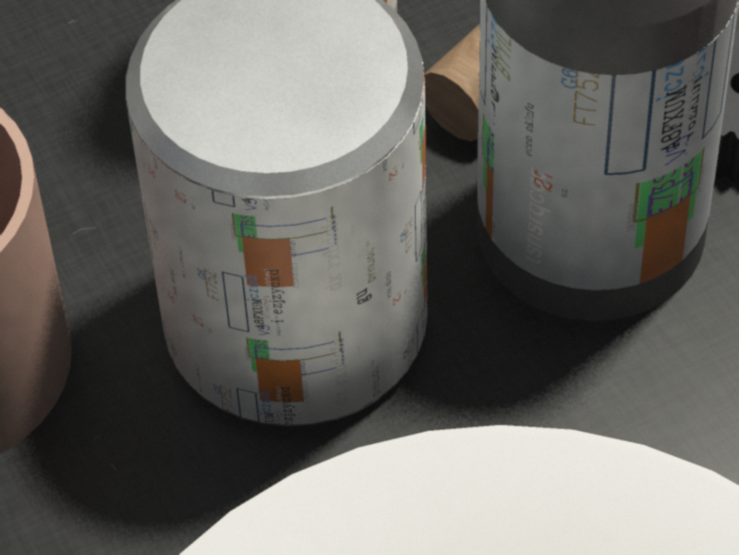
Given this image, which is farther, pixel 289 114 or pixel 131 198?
pixel 131 198

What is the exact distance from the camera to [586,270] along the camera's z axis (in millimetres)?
680

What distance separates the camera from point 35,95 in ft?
2.471

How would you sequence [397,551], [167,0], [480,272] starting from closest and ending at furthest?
[397,551]
[480,272]
[167,0]

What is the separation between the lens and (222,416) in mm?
684

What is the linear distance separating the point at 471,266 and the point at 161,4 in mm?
139

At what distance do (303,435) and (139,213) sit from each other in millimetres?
91

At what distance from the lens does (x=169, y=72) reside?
612 mm

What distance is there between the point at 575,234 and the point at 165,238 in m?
0.113

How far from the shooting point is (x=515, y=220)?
0.678m

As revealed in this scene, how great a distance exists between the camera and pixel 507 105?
2.111ft

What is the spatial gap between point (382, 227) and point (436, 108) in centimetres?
12.1

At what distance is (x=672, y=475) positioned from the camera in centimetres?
64.6

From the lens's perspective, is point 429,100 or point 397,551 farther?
point 429,100

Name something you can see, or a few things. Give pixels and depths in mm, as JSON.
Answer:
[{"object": "can", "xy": [284, 200], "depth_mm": 595}]

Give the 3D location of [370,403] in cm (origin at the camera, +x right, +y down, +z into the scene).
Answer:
(0.0, 3.4, 68.0)

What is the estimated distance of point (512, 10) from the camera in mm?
613

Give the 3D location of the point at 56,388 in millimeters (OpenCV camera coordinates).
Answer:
(-86, 31, 685)
